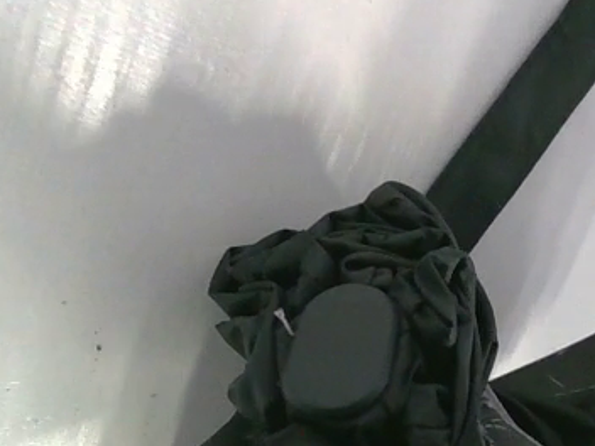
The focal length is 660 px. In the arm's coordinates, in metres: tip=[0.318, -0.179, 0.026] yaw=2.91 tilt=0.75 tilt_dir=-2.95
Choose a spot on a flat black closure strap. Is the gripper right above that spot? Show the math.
Flat black closure strap: pixel (572, 65)
Spot straight below the gripper: (324, 339)
Error right in the image ≈ 0.086 m
Error up in the image ≈ 0.051 m
Image right, in the arm's axes = (cos(yaw), sin(yaw)) = (cos(2.91), sin(2.91)) = (-0.973, 0.230)
Image up, in the arm's axes = (-sin(yaw), cos(yaw)) = (-0.230, -0.973)
Move = error right × image right + error up × image up = 0.086 × (-0.973, 0.230) + 0.051 × (-0.230, -0.973) = (-0.095, -0.030) m
Target = tip + move = (0.318, -0.179) + (-0.095, -0.030) = (0.223, -0.209) m
Length of the move = √((-0.095)² + (-0.030)²) = 0.100 m
Lined up (within 0.02 m)? 0.100 ≥ 0.02, so no
